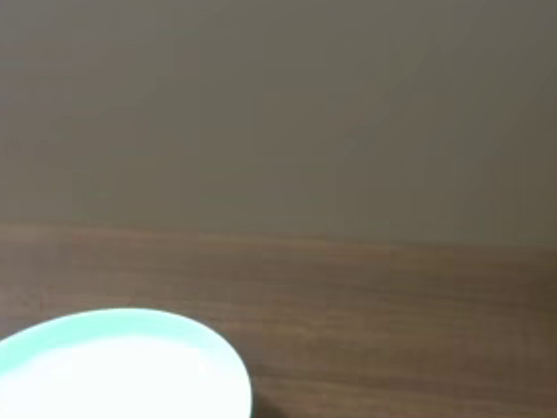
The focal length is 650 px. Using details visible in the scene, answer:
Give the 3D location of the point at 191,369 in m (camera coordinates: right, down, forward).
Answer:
(-0.052, 0.098, 0.391)

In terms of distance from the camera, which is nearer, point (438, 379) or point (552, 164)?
point (438, 379)

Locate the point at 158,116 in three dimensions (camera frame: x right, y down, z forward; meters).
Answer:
(-0.111, -0.086, 0.624)

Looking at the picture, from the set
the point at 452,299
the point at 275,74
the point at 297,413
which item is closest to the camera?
the point at 297,413

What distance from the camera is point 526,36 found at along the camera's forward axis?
1.749 feet

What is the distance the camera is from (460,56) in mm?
550

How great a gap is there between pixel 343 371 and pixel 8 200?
0.431 metres

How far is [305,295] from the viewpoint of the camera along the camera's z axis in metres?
0.529

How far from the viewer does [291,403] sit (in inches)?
15.77

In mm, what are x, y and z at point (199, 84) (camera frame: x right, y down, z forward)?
(-70, -112, 604)

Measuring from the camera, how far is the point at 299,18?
1.855 feet

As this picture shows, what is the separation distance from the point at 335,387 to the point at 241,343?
3.33 inches

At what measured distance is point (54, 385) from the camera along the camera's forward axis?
0.396m

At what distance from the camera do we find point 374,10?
55.0cm

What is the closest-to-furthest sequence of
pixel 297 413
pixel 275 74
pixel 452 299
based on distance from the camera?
pixel 297 413, pixel 452 299, pixel 275 74

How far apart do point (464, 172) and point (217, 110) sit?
0.234 m

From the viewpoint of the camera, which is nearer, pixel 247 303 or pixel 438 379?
pixel 438 379

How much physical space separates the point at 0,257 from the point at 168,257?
0.514ft

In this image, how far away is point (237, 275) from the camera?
0.567 m

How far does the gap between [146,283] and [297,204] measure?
0.164 m

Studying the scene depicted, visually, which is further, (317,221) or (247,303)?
(317,221)

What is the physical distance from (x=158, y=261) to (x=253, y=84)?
18.3cm

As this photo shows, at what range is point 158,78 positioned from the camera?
61.1 centimetres
